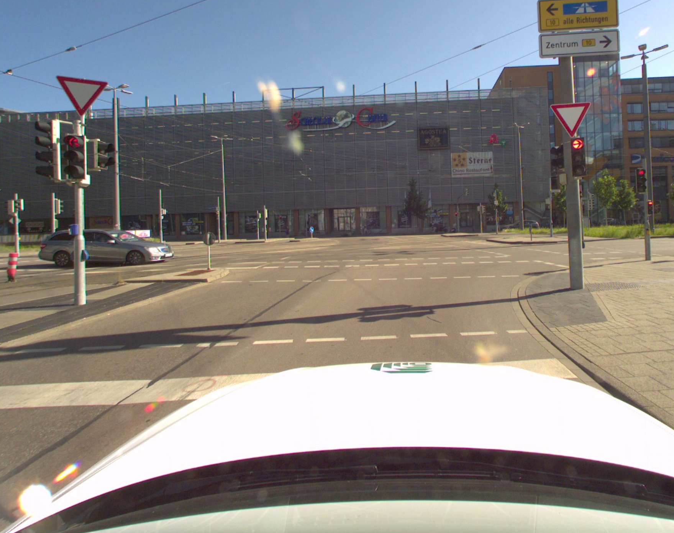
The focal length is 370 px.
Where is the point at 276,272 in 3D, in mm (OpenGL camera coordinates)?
(-1734, -157, -11960)

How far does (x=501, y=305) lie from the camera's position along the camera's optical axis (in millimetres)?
6742

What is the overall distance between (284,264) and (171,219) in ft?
204

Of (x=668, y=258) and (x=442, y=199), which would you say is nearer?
(x=668, y=258)

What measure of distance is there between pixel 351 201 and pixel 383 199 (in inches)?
215

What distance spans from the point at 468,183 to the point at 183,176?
49.4 m

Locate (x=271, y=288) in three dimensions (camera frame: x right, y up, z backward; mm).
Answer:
(-1453, -485, -9228)

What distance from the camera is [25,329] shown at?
21.1ft

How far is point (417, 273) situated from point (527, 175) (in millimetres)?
55557

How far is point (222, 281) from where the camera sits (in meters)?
10.7

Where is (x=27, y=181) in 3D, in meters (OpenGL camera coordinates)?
(-54.18, 15.55, -74.86)

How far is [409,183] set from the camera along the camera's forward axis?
2067 inches

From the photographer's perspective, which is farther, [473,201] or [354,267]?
[473,201]

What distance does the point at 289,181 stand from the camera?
64683 mm

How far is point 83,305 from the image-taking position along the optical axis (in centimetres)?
809

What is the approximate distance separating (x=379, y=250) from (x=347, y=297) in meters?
11.9

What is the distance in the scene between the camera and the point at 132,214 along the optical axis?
71.5 meters

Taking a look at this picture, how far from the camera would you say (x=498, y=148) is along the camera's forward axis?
5639cm

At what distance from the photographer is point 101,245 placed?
55.4ft

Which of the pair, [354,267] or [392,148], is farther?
[392,148]

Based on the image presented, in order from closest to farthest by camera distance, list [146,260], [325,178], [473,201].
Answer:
[146,260] → [473,201] → [325,178]

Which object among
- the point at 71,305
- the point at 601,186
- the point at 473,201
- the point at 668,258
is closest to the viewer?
the point at 71,305

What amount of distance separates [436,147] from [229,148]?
35612 mm
